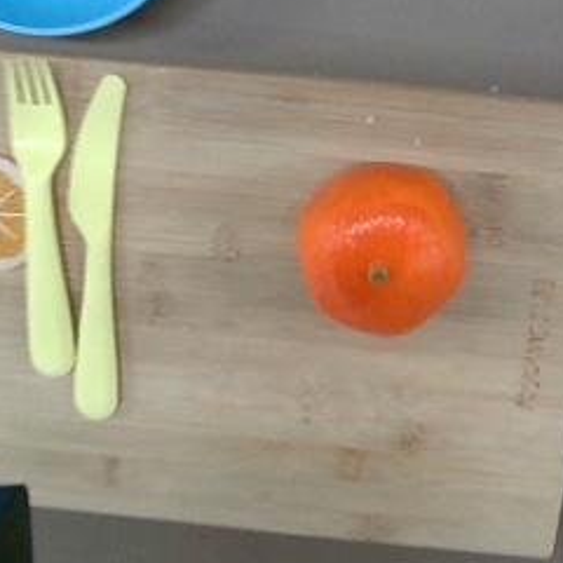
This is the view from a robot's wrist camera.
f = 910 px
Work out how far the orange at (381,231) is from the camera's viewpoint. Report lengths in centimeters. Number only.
37
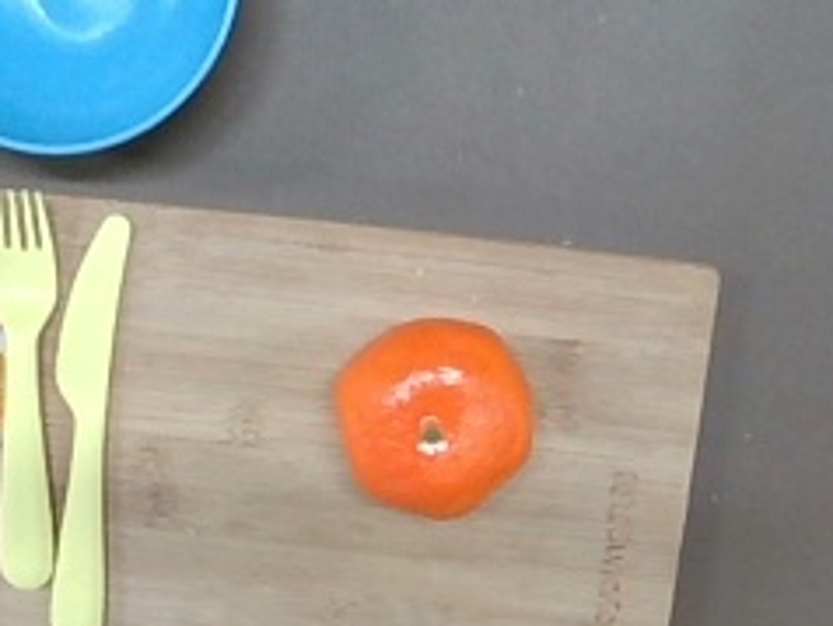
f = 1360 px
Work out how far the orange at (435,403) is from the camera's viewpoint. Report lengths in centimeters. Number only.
48
